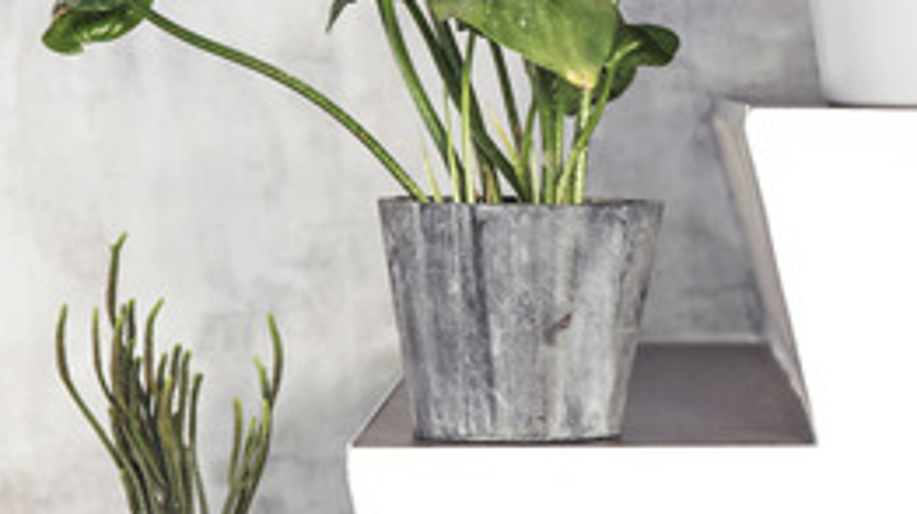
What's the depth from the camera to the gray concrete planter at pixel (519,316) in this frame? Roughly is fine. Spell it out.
six feet
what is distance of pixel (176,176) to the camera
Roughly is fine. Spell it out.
eight feet
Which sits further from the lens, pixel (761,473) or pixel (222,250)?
pixel (222,250)
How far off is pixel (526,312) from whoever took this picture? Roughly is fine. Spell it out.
six feet
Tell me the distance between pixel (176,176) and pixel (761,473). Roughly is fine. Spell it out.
two feet
